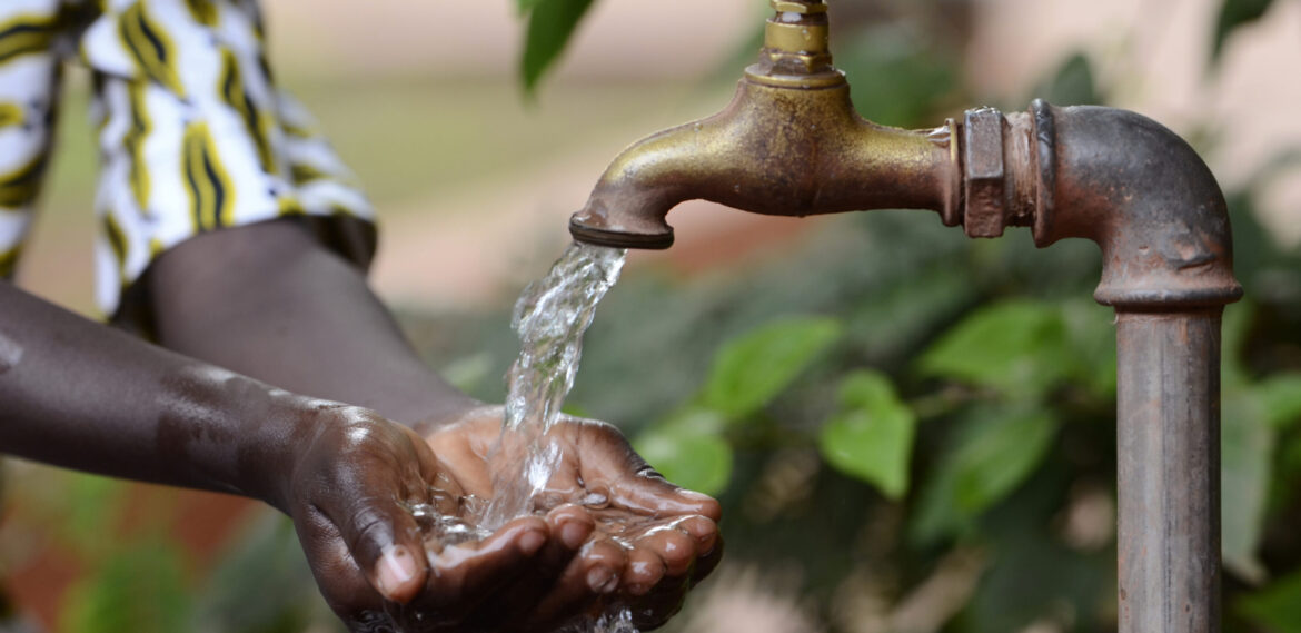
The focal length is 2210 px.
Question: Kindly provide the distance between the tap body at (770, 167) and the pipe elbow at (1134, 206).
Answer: A straight line from the tap body at (770, 167) to the pipe elbow at (1134, 206) would be 0.088 metres long.

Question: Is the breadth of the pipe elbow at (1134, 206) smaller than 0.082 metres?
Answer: Yes.

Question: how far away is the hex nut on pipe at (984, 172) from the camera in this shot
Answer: In this image, the depth of the hex nut on pipe at (984, 172) is roughly 0.531 metres.

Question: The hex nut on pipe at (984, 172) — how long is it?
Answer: Based on the photo, the length of the hex nut on pipe at (984, 172) is estimated at 0.031 metres.

